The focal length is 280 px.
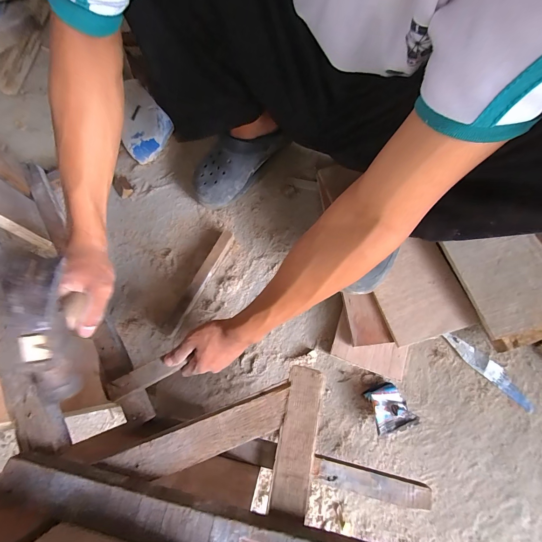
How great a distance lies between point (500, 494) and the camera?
437 millimetres

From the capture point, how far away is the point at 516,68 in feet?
0.453

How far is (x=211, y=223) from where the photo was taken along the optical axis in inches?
24.31

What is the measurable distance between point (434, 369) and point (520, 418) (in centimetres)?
14.9

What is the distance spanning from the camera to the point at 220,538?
203 millimetres

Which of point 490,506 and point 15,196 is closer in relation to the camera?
point 490,506

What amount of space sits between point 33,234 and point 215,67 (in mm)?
417

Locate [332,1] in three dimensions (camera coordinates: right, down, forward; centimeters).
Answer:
(5.2, -22.6, 23.4)

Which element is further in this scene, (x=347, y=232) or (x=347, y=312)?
(x=347, y=312)

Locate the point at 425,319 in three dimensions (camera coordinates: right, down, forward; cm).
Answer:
(27.0, 8.5, 48.8)

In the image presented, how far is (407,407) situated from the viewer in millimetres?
467

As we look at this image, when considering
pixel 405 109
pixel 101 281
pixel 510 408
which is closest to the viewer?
pixel 405 109

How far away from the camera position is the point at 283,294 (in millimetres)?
325

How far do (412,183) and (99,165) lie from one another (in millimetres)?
362

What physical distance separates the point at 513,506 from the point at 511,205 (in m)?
0.496

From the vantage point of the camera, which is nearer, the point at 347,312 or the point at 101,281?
the point at 101,281

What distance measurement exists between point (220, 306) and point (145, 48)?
17.17 inches

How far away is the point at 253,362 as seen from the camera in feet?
1.699

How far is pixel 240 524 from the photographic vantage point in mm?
206

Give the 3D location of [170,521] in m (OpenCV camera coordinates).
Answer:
(-0.075, 0.186, 0.207)

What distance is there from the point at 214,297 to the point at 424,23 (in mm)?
488

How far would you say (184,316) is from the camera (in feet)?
1.800

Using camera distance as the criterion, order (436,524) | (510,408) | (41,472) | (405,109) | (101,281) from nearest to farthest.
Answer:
(41,472)
(405,109)
(101,281)
(436,524)
(510,408)
